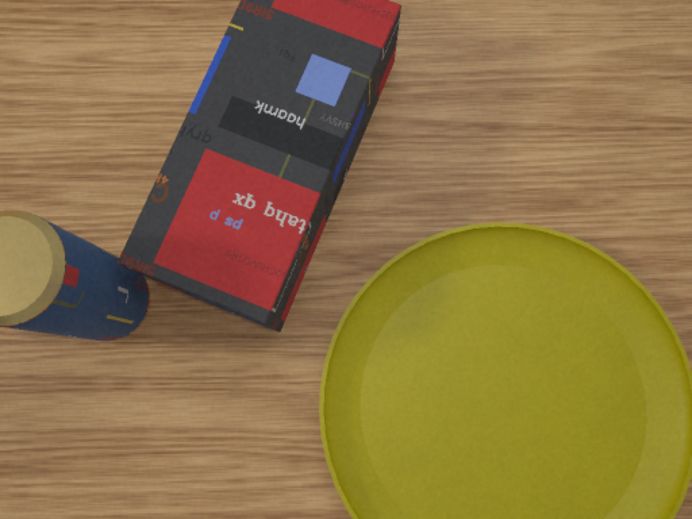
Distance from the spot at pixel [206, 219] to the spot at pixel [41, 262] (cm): 9 cm
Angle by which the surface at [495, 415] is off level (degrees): 0 degrees
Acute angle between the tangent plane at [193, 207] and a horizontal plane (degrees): 0 degrees
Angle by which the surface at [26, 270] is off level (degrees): 0 degrees
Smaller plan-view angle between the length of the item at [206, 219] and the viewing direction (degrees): 26 degrees
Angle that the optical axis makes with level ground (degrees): 80 degrees
